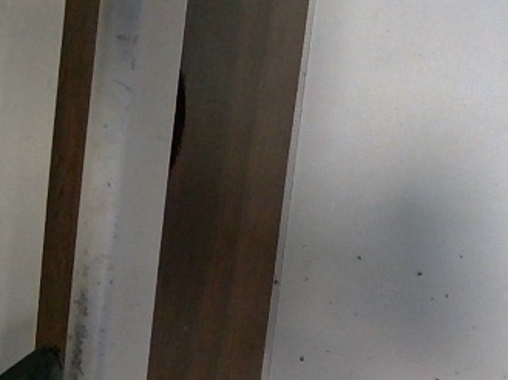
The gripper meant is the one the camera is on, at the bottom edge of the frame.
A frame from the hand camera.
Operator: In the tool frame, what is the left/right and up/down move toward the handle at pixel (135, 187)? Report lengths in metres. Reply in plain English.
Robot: The alignment correction needed for the handle at pixel (135, 187) in the end effector's frame is 0.029 m to the left and 0.029 m up.
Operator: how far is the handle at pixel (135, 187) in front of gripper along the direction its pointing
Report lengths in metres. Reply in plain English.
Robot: Measured along the approach axis, the fingertips are short of the handle at pixel (135, 187) by 0.008 m.
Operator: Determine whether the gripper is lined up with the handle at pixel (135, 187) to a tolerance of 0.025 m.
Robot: No
